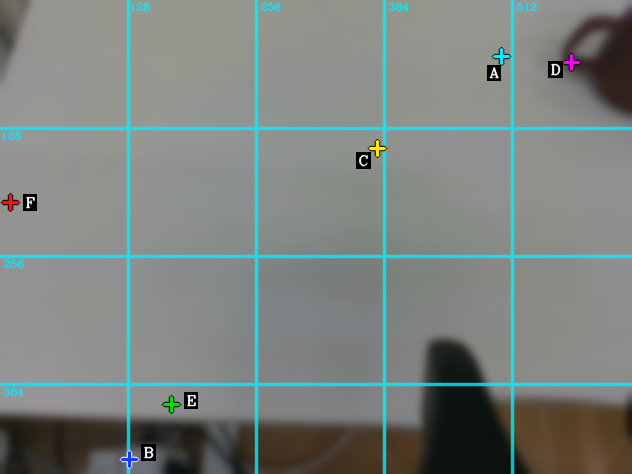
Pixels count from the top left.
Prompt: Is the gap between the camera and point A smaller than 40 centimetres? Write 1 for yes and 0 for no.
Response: 0

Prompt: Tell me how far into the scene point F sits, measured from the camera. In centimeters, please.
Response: Maybe 51.8 centimetres.

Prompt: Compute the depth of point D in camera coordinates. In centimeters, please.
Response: Around 56.9 centimetres.

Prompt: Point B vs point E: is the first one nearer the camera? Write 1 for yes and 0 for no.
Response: 0

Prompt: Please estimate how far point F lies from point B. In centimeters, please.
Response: That's roughly 89.0 centimetres.

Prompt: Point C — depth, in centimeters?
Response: About 54.3 centimetres from the camera.

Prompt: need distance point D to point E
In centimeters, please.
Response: I'd say 46.4 centimetres.

